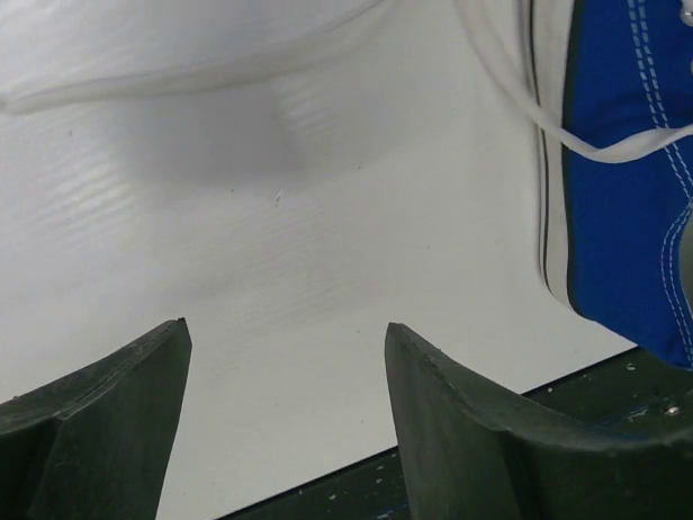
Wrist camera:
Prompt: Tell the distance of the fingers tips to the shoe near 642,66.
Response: about 5.7 inches

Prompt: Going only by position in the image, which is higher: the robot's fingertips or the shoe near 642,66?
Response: the shoe near 642,66

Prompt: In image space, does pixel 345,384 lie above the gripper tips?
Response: no

